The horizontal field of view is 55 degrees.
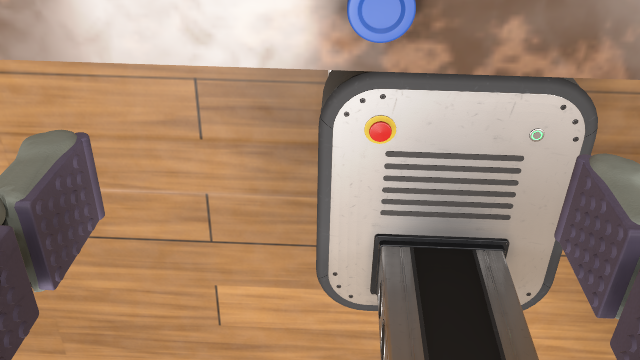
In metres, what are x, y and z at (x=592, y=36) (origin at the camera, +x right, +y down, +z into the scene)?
(0.134, -0.071, 0.300)

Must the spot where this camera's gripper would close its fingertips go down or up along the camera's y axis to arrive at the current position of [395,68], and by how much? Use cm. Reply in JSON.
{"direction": "up", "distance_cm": 5.8}

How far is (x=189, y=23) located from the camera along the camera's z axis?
0.305 meters

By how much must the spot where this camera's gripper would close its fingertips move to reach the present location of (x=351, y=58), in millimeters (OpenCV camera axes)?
(14, -63, 171)

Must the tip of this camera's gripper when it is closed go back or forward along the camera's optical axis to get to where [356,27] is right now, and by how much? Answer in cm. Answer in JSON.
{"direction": "forward", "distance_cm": 15.1}

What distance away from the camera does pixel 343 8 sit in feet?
0.976

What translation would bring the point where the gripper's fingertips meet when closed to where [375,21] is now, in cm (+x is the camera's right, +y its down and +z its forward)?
(2.4, -7.6, 15.1)

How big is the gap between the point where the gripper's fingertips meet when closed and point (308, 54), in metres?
0.183

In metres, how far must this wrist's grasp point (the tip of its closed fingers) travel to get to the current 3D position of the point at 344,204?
0.845

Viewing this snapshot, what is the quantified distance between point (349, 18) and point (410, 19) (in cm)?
2.9

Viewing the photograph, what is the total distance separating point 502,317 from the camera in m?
0.870

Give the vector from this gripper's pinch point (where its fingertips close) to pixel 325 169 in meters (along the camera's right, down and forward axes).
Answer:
(0.006, -0.017, 0.810)

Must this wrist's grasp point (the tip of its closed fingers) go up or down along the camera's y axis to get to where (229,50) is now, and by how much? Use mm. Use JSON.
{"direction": "up", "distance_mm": 67}

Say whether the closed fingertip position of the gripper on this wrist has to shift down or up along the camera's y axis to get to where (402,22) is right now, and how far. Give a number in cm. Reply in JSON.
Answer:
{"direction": "up", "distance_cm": 7.5}

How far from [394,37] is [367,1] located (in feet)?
0.071

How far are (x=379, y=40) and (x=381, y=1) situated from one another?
0.72 inches

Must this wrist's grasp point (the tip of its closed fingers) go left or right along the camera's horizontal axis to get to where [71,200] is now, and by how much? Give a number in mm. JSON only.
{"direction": "left", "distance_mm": 54}

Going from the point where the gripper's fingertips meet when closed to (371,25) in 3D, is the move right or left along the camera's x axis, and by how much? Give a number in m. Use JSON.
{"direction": "right", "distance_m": 0.023}

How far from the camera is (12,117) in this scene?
1206 millimetres

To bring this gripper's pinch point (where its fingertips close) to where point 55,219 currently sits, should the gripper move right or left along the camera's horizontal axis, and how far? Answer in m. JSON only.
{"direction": "left", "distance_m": 0.055}
